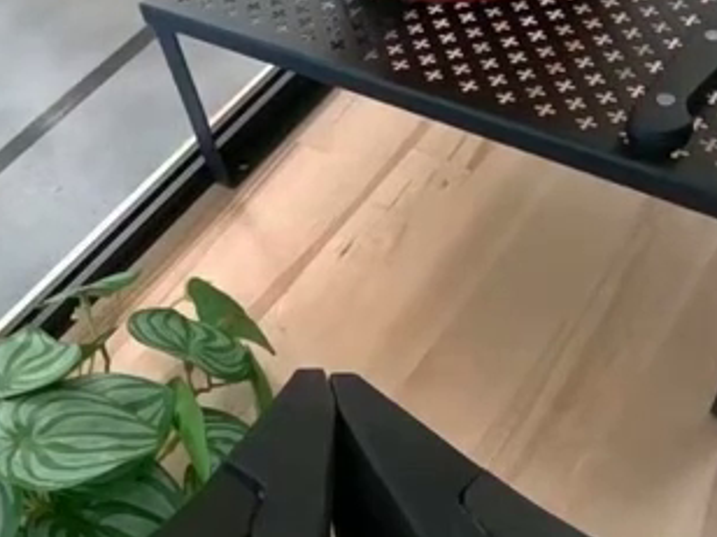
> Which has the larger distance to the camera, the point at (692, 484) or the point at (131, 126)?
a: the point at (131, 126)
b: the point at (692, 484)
a
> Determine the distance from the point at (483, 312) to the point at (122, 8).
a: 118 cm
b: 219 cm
b
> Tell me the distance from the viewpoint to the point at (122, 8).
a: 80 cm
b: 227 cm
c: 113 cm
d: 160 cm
b
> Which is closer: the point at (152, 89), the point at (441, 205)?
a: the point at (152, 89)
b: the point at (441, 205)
b
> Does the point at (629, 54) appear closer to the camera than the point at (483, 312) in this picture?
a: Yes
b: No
a
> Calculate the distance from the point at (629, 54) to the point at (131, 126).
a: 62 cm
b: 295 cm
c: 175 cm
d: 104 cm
c
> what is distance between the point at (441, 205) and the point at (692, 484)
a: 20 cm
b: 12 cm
a
